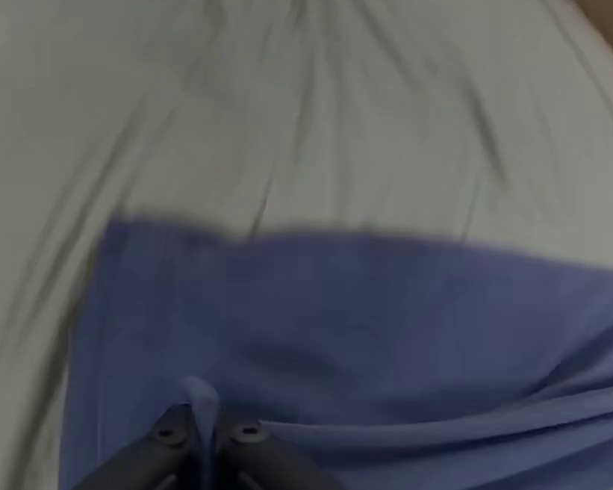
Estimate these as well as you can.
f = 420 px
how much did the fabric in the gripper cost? i can't tell its price from a photo.
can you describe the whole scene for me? a dark two-fingered gripper at the bottom is pinching a fold of blue fabric. the blue fabric lies on a wrinkled, greyish-beige cloth that fills most of the rest of the view. the image is a bit blurry, and there's a small brown patch in the top right corner.
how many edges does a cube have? twelve edges
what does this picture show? a dark gripper holding a pinch of blue cloth over a wrinkled pale sheet-like fabric.
I'd like to know the distance between the point at [400, 355] and the spot at pixel [249, 444]. In millimeters, please. 113
